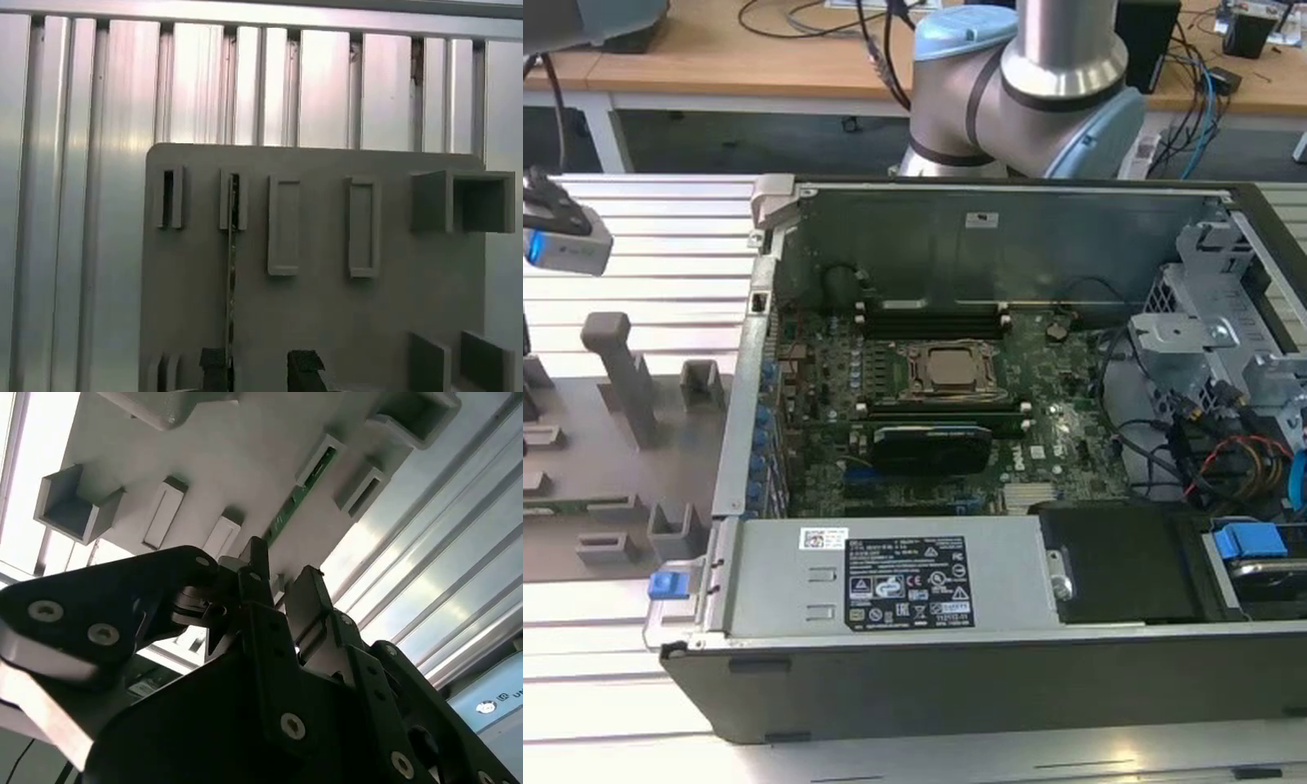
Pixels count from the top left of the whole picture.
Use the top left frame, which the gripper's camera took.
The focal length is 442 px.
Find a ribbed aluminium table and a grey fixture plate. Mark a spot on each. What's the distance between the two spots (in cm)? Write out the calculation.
Ribbed aluminium table: pixel (5, 200), depth ≈ 26.5 cm
Grey fixture plate: pixel (374, 343), depth ≈ 25.9 cm
Gap across the image ≈ 23.7 cm
Depth gap = 26.5 - 25.9 = 0.6 cm
Straight-line distance = √(gap across the image² + depth gap²) = √(23.7² + 0.6²) = 23.7 cm
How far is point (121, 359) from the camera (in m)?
0.26
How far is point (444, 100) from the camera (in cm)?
27.7
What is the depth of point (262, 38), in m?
0.28
